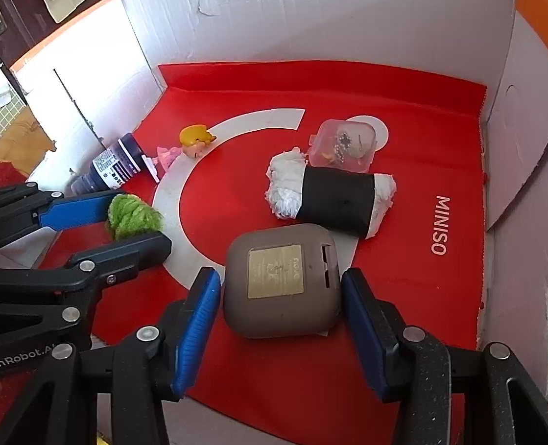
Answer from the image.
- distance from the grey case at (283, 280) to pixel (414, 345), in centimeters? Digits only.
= 5.6
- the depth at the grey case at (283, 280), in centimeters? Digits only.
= 11.3
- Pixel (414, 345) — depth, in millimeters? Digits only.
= 69
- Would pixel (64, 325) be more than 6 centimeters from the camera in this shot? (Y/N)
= Y
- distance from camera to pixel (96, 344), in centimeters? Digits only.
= 13.0
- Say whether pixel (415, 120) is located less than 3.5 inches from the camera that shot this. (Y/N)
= N
